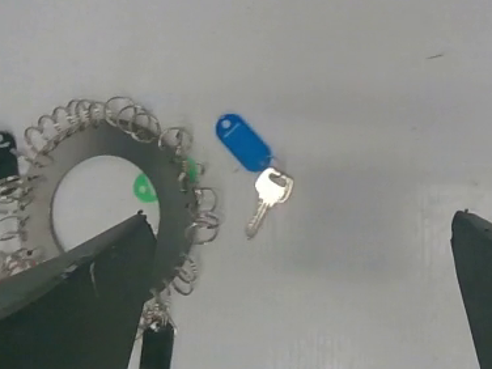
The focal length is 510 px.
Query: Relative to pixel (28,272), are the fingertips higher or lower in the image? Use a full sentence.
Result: The fingertips are higher in the image.
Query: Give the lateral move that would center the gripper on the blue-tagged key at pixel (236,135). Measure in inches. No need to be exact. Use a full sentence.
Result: Relative to the jaws, the side-to-side position of the blue-tagged key at pixel (236,135) is 2in to the left.
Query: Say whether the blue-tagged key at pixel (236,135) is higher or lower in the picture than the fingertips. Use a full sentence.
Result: In the picture, the blue-tagged key at pixel (236,135) appears higher than the fingertips.
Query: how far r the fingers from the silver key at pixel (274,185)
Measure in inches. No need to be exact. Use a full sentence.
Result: Distance from the claw tips to the silver key at pixel (274,185) is estimated at 8in.
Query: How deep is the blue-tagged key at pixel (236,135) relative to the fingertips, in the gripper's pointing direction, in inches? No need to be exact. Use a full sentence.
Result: Only counting the approach direction, the blue-tagged key at pixel (236,135) is forward of the fingertip plane by 6in.
